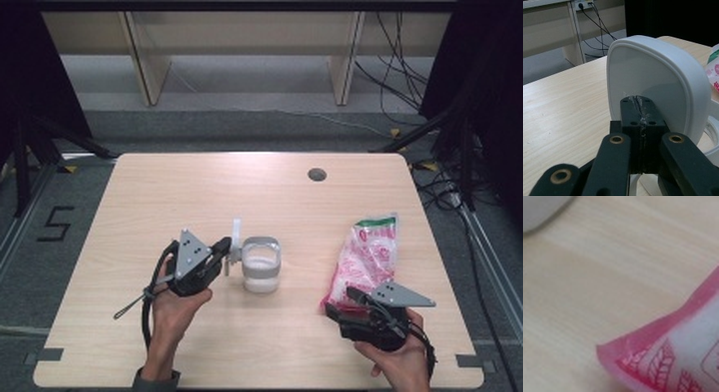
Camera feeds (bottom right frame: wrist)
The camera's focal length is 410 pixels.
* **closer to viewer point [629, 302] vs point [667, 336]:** point [667, 336]
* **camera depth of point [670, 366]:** 6 inches
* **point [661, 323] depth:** 6 inches
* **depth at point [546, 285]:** 8 inches
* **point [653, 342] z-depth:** 6 inches
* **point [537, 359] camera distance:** 7 inches
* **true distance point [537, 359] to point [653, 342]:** 2 inches
